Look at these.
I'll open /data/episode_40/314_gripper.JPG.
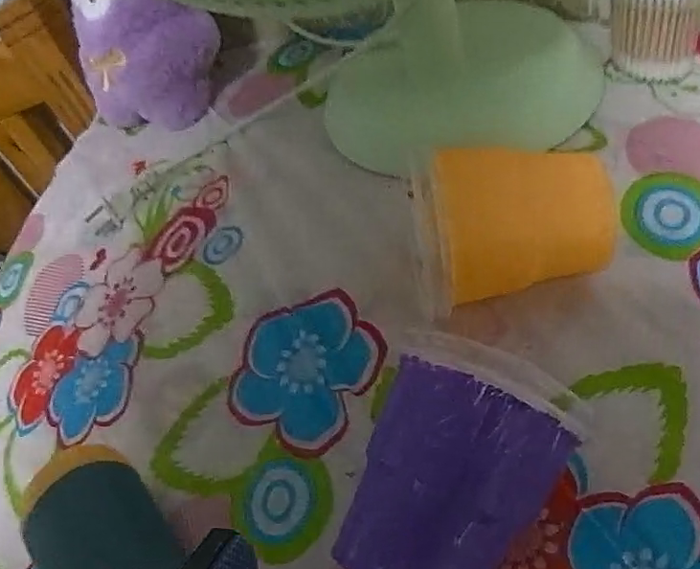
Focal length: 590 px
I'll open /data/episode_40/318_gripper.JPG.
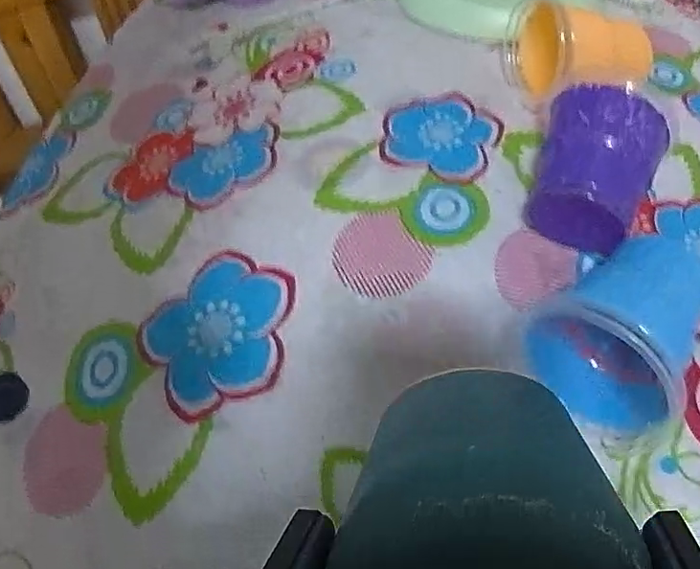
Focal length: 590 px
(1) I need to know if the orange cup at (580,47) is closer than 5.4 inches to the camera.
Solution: no
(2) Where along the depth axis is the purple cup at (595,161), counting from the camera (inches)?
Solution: 10.4
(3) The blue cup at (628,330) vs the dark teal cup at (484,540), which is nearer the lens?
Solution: dark teal cup
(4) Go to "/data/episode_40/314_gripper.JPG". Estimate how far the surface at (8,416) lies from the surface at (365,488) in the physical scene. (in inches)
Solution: 11.2
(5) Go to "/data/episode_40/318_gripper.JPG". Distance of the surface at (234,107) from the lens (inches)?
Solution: 16.1
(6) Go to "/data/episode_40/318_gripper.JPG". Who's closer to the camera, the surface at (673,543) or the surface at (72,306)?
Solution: surface at (673,543)
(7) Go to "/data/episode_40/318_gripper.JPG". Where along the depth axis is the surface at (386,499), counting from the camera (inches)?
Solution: 3.8
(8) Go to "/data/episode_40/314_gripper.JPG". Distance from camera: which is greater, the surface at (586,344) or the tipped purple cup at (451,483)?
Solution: surface at (586,344)
